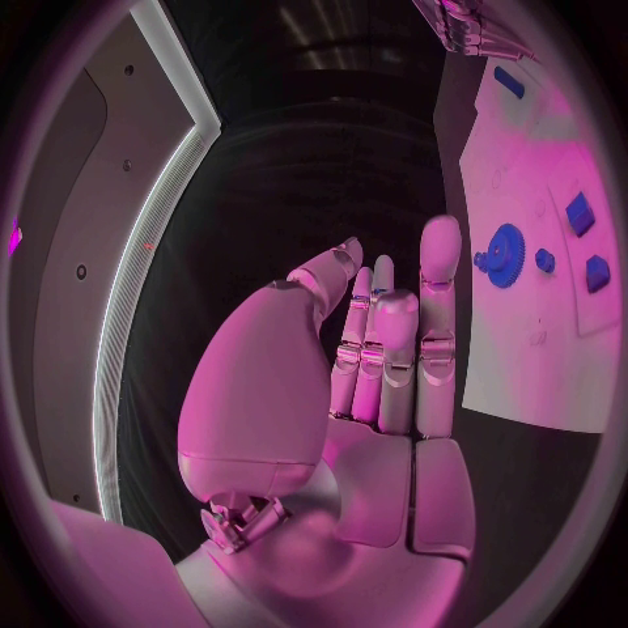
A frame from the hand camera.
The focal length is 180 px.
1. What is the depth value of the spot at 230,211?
It's about 70.9 centimeters away.
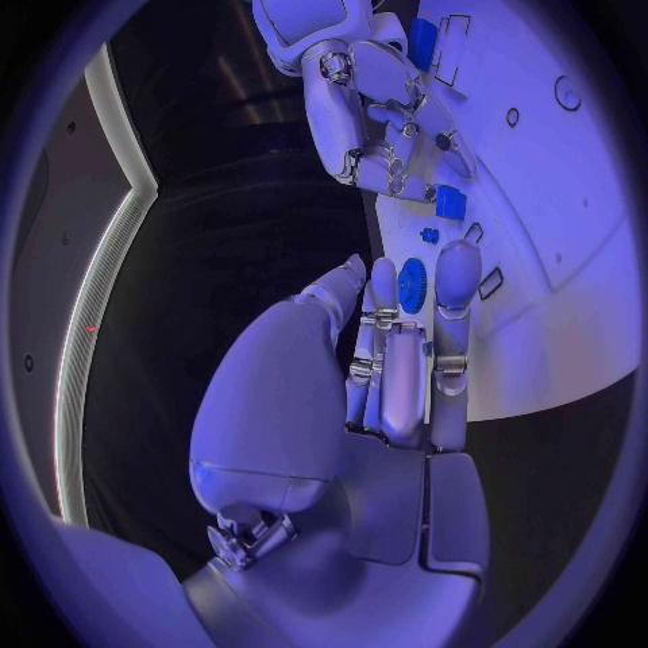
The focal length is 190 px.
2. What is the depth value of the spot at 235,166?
It's about 85.7 centimeters away.
